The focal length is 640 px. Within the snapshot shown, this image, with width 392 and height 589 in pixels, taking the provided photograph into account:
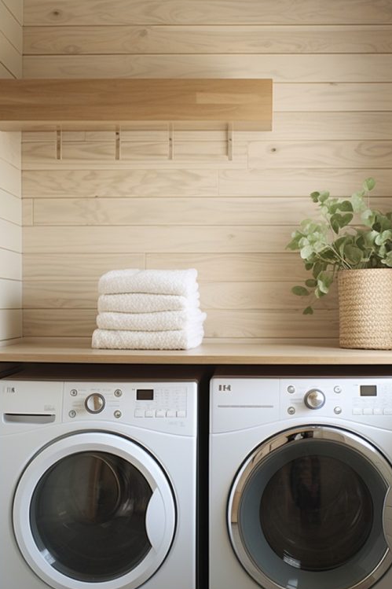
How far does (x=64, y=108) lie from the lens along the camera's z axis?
2066 mm

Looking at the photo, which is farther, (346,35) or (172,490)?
(346,35)

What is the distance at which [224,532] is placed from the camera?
176cm

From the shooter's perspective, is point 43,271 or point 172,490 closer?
point 172,490

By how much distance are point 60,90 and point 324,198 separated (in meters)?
0.90

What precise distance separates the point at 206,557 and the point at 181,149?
1.42m

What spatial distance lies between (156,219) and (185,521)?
1.07m

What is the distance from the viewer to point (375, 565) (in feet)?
5.68

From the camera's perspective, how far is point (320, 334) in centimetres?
229

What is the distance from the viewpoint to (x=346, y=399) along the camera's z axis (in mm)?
1762

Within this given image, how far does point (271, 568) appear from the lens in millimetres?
1748

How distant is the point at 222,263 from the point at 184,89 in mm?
606

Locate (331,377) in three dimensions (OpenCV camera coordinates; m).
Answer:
(0.38, 0.23, 1.78)

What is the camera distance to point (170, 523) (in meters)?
1.75

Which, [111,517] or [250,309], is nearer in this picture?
[111,517]

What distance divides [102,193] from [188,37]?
633 millimetres

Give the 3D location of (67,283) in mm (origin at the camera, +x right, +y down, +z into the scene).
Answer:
(-467, -39, 2343)

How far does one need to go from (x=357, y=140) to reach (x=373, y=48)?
0.33m

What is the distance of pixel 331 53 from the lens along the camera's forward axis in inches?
91.0

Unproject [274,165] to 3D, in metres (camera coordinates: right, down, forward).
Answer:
(0.28, -0.46, 2.31)

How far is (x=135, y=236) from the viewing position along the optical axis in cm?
232
